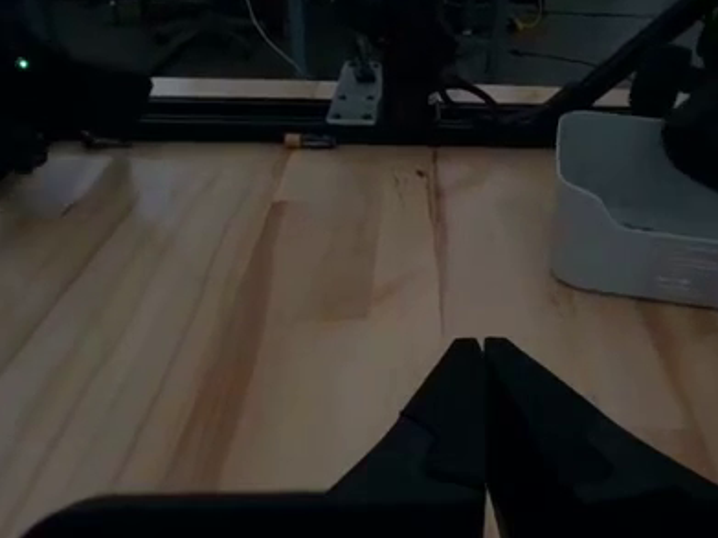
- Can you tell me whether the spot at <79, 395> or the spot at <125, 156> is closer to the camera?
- The spot at <79, 395>
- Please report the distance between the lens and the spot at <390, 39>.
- 54.1 cm
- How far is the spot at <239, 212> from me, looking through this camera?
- 50.6 cm
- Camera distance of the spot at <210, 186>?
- 54.3 cm
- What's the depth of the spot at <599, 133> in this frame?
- 44.7 cm
